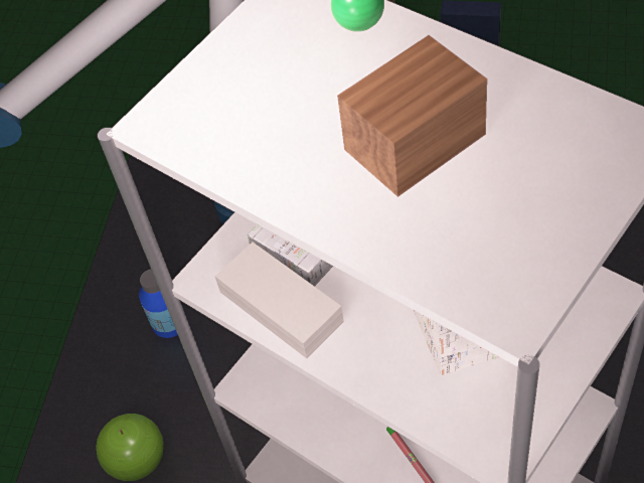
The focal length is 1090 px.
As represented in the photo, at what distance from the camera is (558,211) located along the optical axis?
75.4 centimetres

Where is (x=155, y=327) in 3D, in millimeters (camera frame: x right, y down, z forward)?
(-227, 117, 1486)

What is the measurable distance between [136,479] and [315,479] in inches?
8.75

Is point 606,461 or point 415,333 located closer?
point 415,333

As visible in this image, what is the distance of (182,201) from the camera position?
64.55 inches

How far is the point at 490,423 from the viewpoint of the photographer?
901 millimetres

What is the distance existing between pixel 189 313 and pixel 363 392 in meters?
0.633

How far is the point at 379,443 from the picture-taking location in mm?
1134

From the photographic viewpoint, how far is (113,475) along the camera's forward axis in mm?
1345

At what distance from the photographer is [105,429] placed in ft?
4.435

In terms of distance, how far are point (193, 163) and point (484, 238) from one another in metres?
0.224

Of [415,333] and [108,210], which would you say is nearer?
[415,333]

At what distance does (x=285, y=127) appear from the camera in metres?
0.825

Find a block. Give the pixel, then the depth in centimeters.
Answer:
[414,114], 74.1 centimeters

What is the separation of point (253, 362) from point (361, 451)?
162 millimetres

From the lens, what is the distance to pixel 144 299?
1.440m

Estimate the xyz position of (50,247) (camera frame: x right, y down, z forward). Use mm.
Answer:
(-640, 13, 2579)

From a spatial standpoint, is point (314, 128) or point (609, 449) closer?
point (314, 128)
